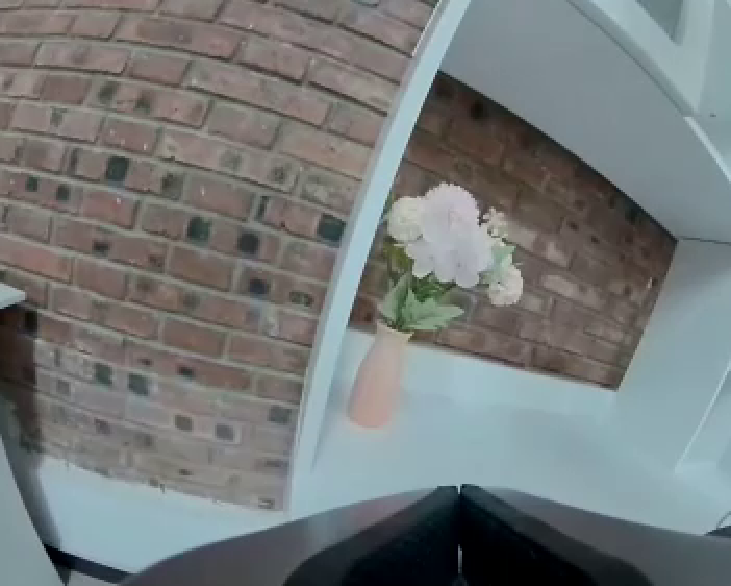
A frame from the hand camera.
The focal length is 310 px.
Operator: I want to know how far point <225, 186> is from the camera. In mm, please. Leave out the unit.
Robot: 503
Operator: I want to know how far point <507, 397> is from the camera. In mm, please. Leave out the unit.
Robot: 545
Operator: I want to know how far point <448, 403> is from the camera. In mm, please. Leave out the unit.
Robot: 505
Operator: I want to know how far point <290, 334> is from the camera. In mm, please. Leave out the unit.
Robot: 560
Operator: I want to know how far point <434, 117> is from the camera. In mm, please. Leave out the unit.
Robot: 507
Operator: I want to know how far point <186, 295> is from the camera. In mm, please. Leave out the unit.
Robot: 530
